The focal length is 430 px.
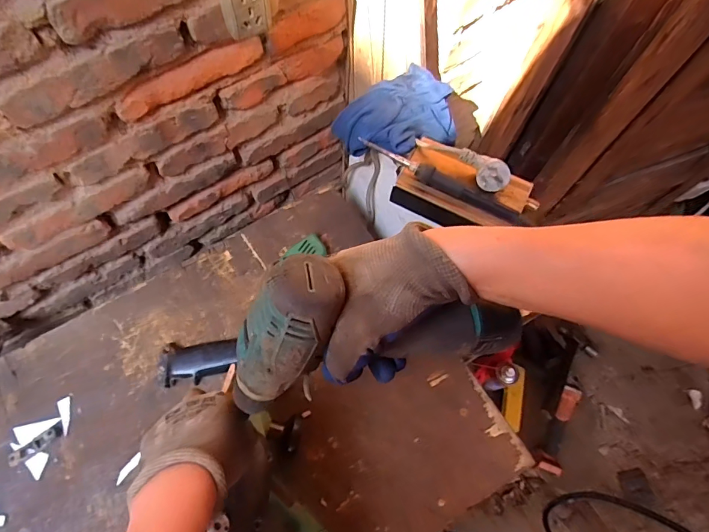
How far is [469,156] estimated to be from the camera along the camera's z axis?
49.8cm

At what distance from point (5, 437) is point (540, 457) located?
1.204 metres

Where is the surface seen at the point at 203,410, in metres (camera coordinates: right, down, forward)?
(-0.131, 0.125, 0.362)

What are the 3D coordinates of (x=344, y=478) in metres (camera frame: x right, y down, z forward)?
(-0.013, 0.260, 0.523)

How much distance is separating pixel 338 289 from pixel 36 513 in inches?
21.24

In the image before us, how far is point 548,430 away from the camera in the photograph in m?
1.234

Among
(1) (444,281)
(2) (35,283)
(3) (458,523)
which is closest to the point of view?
(1) (444,281)

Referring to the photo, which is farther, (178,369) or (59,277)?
(59,277)

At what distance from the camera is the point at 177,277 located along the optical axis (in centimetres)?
62.2

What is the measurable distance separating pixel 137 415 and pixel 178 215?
1.317ft

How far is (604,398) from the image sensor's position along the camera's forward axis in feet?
4.350

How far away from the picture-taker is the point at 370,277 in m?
0.267

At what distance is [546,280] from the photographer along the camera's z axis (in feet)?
0.815

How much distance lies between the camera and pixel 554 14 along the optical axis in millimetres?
609

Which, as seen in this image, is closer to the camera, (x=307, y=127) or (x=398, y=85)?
(x=398, y=85)

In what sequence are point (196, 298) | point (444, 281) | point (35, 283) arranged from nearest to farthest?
point (444, 281)
point (196, 298)
point (35, 283)

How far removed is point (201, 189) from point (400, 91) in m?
0.430

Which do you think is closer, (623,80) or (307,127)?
(623,80)

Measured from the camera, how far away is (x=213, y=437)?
0.341 m

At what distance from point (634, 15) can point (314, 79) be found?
472mm

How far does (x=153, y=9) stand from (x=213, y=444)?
0.485 metres

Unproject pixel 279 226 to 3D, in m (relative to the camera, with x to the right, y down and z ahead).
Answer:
(-0.117, -0.061, 0.658)

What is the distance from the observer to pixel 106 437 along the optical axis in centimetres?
53.7
